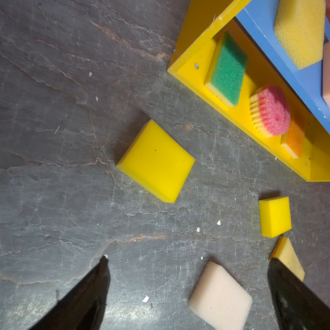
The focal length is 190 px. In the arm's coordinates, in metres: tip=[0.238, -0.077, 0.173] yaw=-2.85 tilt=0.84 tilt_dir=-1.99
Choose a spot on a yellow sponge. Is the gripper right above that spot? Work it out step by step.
Yellow sponge: at (155, 159)
Spot straight below the gripper: (106, 225)
Error right in the image ≈ 0.049 m
Error up in the image ≈ 0.075 m
Image right, in the arm's axes = (cos(yaw), sin(yaw)) = (cos(-2.85), sin(-2.85)) = (-0.958, -0.287)
Image up, in the arm's axes = (-sin(yaw), cos(yaw)) = (0.287, -0.958)
Move = error right × image right + error up × image up = 0.049 × (-0.958, -0.287) + 0.075 × (0.287, -0.958) = (-0.025, -0.086) m
Goal = tip + move = (0.238, -0.077) + (-0.025, -0.086) = (0.213, -0.163) m
Distance to move = √((-0.025)² + (-0.086)²) = 0.090 m
Lined up (within 0.02 m)? 0.090 ≥ 0.02, so no
